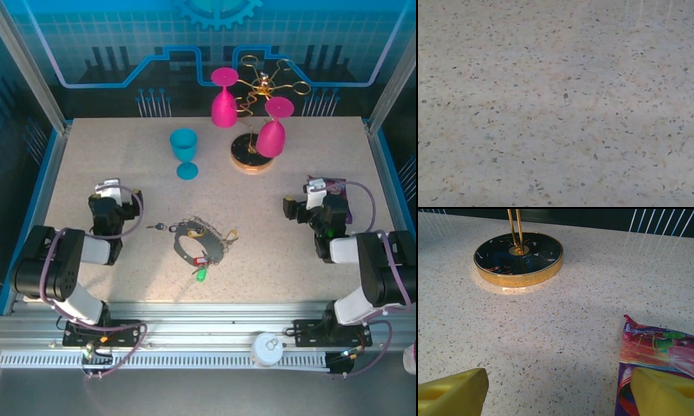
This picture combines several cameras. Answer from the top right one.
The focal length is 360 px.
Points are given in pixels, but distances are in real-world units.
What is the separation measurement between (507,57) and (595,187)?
0.458ft

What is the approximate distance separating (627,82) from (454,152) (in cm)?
12.9

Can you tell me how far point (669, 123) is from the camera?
8.97 inches

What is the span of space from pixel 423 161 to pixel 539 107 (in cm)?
8.1

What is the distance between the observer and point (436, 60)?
292 mm

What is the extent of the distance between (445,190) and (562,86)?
0.108 meters

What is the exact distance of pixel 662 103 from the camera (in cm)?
24.3

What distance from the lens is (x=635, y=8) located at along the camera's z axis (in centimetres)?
33.9

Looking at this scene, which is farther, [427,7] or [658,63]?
[427,7]

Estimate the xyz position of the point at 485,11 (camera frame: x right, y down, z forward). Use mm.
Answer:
(-66, -87, 347)

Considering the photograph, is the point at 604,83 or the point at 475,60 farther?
the point at 475,60

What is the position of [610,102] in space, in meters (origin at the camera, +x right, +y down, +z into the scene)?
(0.038, -0.001, 0.245)

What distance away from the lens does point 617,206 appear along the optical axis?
18.6 cm

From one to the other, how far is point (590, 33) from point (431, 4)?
164mm

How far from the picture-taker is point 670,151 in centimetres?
21.1

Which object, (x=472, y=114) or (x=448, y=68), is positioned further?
(x=448, y=68)

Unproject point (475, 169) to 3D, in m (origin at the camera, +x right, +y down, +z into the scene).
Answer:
(-0.047, 0.038, 0.210)

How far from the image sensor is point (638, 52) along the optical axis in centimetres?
28.6

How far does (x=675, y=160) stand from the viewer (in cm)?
20.6

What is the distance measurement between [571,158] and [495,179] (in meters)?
0.045

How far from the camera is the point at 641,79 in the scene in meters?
0.262

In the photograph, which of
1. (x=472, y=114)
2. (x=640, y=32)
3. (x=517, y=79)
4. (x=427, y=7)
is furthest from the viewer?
(x=427, y=7)

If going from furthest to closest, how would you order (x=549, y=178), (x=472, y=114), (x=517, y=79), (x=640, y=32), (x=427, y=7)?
(x=427, y=7)
(x=640, y=32)
(x=517, y=79)
(x=472, y=114)
(x=549, y=178)
